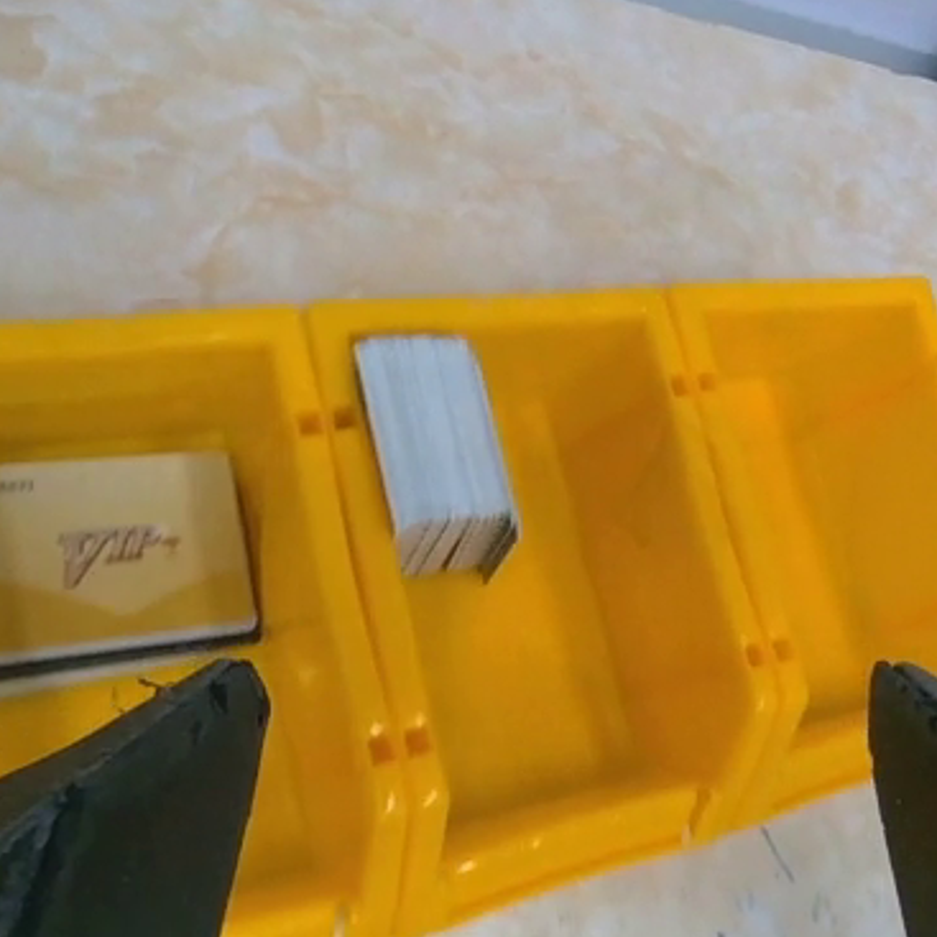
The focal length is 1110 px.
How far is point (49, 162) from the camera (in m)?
0.36
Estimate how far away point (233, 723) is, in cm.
13.6
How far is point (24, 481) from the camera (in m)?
0.31
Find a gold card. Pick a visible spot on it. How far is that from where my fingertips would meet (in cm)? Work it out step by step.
Where the fingertips would meet: at (562, 687), depth: about 14.9 cm
Gold card: at (80, 550), depth: about 31.5 cm
Forward = object depth - fingertip depth = 31.5 - 14.9 = 16.6 cm
Right of the fingertips: about -13.8 cm
Down from the fingertips: about -1.8 cm
Distance = sqrt(forward^2 + right^2 + down^2) = sqrt(16.6^2 + (-13.8)^2 + (-1.8)^2) = 21.7 cm
